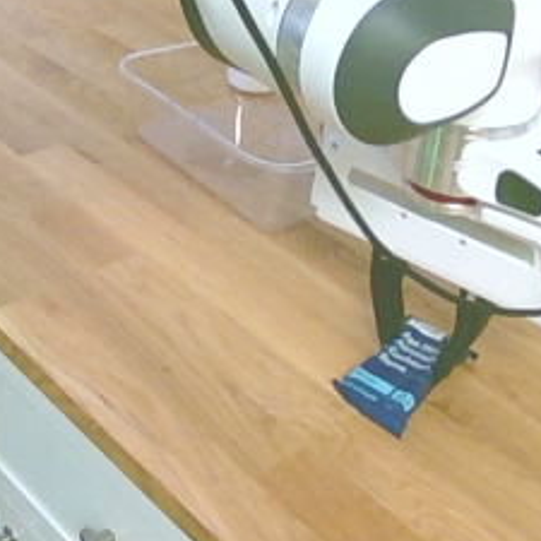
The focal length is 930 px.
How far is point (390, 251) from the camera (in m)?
0.65
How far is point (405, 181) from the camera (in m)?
0.60
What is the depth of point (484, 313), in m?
0.62
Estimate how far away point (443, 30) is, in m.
0.44
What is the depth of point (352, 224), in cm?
65.2
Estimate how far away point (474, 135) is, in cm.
53.0
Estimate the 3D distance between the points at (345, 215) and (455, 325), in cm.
10.8
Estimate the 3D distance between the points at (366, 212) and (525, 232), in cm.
12.1
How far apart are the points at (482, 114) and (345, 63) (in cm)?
11.8
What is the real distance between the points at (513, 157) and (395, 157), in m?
0.07
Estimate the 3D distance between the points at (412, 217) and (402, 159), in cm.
5.7
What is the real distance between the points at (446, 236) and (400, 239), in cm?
3.7
